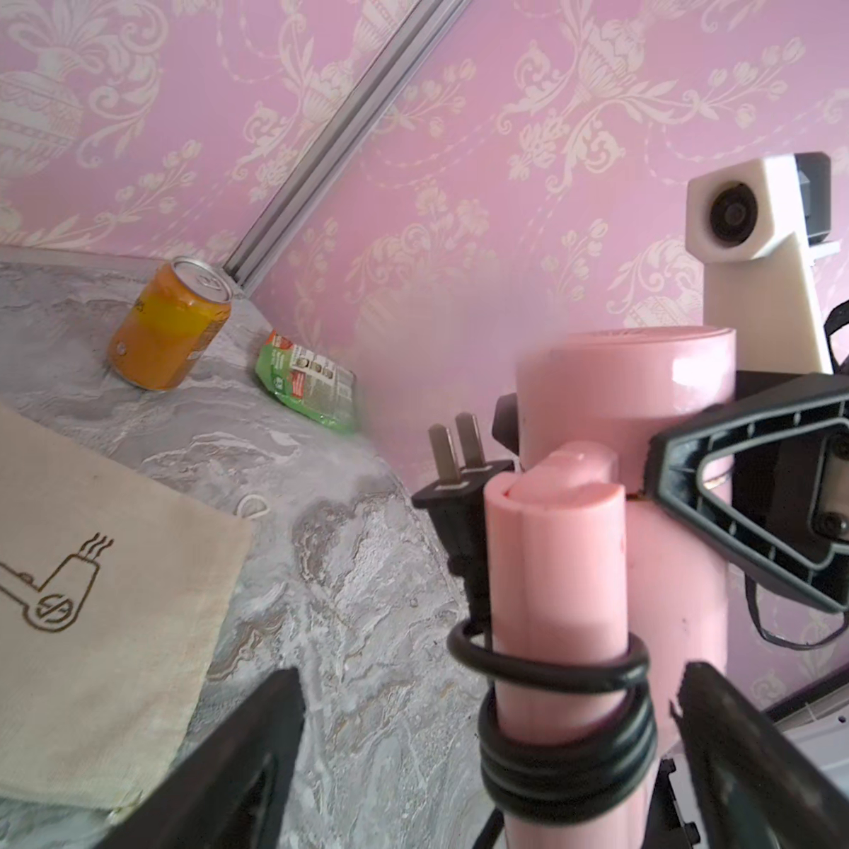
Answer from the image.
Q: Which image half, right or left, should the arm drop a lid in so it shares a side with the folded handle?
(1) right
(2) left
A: 1
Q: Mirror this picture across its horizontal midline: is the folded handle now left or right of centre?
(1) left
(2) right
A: 2
